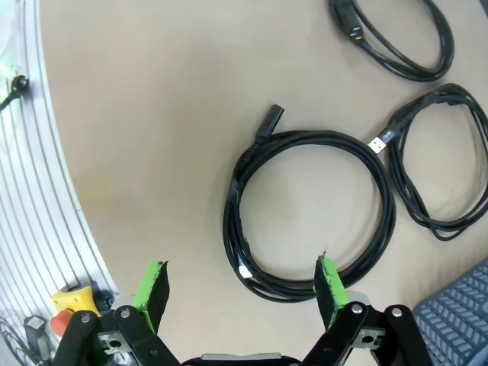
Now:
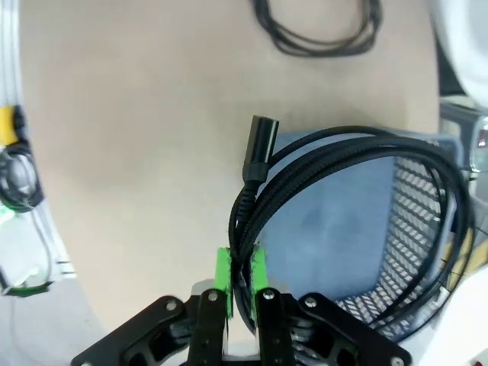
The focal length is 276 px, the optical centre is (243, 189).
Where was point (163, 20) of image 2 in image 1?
[318, 216]
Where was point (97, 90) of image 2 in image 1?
[248, 307]
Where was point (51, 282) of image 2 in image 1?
out of view
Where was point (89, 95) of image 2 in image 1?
[238, 313]
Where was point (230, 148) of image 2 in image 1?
hidden
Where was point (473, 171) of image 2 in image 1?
out of view
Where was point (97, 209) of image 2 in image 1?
out of view
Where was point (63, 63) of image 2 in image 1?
[189, 281]
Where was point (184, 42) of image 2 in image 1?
[347, 238]
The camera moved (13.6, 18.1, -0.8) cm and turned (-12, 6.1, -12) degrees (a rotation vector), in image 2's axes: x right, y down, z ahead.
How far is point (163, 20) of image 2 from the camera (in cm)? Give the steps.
Match in image 1: (318, 216)
Lens distortion: too large to triangulate
Depth ≈ 27.2 cm
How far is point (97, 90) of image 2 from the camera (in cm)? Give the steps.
Match in image 1: (248, 307)
Lens distortion: too large to triangulate
Depth ≈ 29.2 cm
